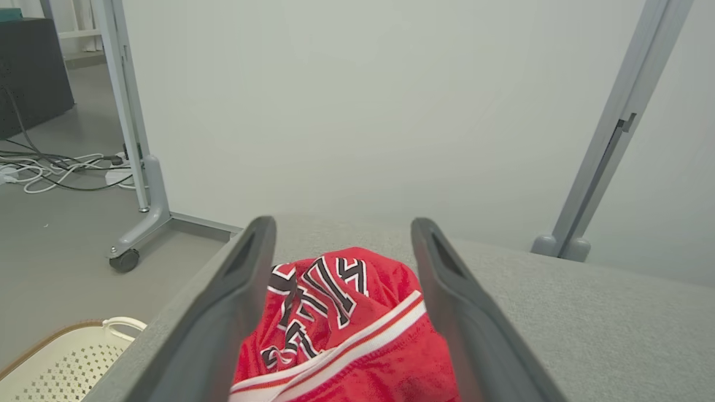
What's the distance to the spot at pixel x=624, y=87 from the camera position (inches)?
23in
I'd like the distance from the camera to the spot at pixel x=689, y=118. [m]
0.59m
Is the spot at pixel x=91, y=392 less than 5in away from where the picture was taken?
no
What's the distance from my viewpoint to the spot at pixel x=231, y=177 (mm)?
891mm
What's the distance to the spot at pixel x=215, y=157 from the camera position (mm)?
875mm
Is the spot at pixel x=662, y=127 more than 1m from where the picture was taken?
no
